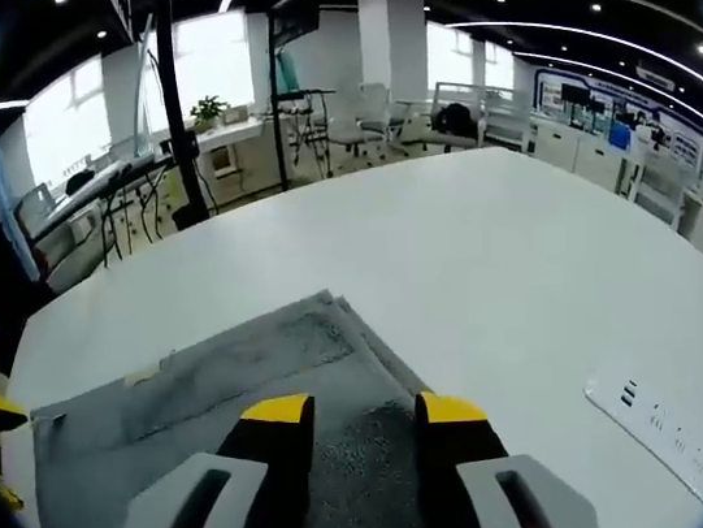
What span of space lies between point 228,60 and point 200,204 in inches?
167.35

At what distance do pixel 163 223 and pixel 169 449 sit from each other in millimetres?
2946

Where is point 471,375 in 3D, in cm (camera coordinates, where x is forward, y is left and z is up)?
(15.4, -7.6, -7.1)

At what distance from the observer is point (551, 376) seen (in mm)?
139

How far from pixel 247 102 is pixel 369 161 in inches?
94.11

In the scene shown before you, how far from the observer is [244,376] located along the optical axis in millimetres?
163

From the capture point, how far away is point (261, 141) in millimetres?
2393

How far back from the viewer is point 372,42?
3159mm

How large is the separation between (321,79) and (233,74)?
1.45 m

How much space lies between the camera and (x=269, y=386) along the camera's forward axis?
6.19 inches

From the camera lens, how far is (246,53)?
316.9 centimetres

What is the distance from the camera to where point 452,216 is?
0.32 meters

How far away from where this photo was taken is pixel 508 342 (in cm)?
16.9

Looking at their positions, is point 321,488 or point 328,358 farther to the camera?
point 328,358

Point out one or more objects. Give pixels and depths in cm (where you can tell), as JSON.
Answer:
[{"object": "towel", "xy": [199, 373], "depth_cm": 16.4}, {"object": "white power strip", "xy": [667, 428]}]

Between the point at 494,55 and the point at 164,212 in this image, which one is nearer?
the point at 164,212

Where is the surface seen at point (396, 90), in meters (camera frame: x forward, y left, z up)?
(3.420, -0.650, 2.553)

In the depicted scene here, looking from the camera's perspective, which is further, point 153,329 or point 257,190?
point 257,190
